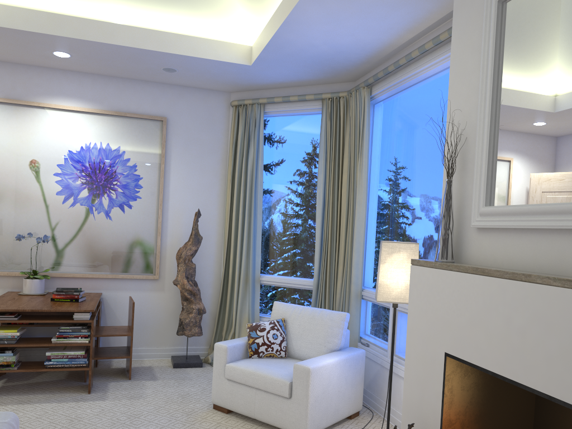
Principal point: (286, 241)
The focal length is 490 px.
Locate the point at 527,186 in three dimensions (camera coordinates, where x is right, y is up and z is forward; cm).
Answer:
(84, 19, 172)

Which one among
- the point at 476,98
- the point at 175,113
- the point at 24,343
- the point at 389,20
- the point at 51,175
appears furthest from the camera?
the point at 175,113

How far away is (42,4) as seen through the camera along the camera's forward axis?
137 inches

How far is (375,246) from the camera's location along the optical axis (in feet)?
12.4

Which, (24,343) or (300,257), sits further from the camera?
(300,257)

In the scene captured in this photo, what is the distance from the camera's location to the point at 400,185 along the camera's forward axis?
347 centimetres

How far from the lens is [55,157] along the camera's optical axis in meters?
4.21

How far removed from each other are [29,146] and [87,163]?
469 mm

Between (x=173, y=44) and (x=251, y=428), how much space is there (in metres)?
2.75

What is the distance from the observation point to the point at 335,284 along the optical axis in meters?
4.11

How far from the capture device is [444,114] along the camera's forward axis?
3005mm

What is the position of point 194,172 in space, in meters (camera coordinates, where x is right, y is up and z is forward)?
(-0.84, 0.63, 4.57)

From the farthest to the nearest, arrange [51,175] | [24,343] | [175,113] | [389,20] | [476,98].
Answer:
[175,113], [51,175], [24,343], [389,20], [476,98]

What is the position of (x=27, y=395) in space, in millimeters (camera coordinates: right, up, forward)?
(-1788, -1064, 3416)

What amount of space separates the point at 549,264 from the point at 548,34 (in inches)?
30.3

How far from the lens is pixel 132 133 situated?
173 inches

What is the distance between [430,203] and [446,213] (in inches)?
43.1

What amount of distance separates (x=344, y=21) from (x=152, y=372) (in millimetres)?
3036

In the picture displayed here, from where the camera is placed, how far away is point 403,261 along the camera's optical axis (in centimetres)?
256

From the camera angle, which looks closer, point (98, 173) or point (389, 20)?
point (389, 20)

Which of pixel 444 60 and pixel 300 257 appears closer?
pixel 444 60

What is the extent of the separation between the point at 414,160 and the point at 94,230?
9.09ft

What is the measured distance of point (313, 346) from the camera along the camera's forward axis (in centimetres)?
332
